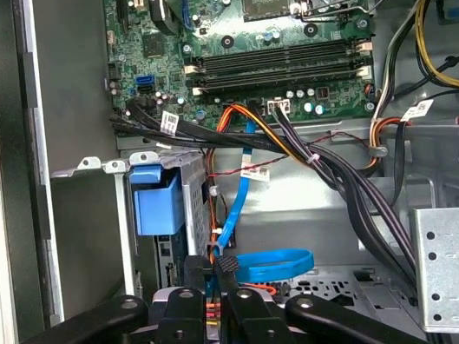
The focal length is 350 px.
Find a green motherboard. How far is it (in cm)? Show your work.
Position in the image: (207, 36)
Edge pixels: (107, 29), (369, 18)
Apparent size = sqrt((369 - 107)^2 + (29 - 18)^2) = 262 px
Actual size ≈ 24.4 cm
Depth = focal length * actual size / apparent size = 350 * 24.4 / 262 = 32.6 cm
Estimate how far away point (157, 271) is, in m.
0.201
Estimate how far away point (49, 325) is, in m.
0.197
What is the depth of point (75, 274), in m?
0.246
